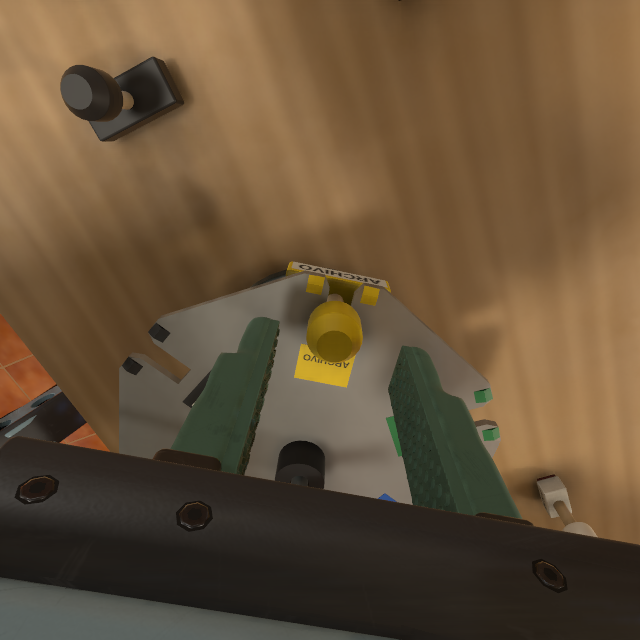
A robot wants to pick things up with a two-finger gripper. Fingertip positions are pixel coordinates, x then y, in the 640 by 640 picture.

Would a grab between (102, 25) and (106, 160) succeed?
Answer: Yes

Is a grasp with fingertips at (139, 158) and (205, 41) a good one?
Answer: No

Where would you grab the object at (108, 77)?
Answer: [[112, 48], [116, 145]]

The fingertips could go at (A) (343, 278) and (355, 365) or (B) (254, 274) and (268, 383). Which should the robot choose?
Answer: A

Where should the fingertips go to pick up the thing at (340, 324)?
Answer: [[332, 280], [337, 367]]

